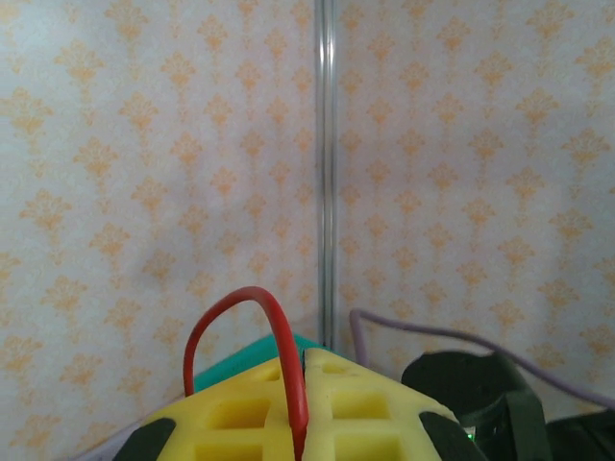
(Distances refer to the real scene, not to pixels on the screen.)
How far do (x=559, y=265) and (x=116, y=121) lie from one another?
2.397 ft

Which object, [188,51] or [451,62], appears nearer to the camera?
[188,51]

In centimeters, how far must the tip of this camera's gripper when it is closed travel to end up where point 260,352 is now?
76.3

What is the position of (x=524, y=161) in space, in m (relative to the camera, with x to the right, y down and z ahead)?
(0.368, -0.116, 0.623)

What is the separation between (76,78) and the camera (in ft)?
1.60

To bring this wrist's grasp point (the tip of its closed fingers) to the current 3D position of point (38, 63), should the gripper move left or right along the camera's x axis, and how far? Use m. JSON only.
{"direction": "left", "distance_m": 0.322}

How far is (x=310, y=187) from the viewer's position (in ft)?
2.87

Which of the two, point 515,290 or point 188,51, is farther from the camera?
point 515,290

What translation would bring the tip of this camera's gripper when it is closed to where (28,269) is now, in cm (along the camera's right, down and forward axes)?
(-35.8, 1.5, 39.3)

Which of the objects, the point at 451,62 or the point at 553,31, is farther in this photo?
the point at 451,62

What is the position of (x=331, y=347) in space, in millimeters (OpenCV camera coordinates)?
(75, 307, 1002)

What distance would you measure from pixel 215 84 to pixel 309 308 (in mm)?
573

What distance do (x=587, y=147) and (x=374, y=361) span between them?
2.091ft

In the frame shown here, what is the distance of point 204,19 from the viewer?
603 mm

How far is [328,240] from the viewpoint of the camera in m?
0.92

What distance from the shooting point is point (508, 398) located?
7.69 inches

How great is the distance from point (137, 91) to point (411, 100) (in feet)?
1.59

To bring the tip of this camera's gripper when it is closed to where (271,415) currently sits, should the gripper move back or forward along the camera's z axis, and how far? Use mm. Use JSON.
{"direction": "back", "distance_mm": 24}

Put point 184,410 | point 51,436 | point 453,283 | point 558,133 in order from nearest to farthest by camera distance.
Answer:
1. point 184,410
2. point 51,436
3. point 558,133
4. point 453,283

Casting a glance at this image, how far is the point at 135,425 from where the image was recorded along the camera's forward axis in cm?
63.8

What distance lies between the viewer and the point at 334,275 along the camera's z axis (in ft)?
3.10

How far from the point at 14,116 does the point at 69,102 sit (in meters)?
0.07

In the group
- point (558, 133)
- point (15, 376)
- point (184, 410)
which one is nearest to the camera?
point (184, 410)

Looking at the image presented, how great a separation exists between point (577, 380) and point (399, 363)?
34.9cm

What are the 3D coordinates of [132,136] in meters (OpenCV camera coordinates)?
(-0.252, -0.140, 0.555)

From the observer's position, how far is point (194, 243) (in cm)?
66.9

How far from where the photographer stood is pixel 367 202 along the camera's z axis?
84.3 centimetres
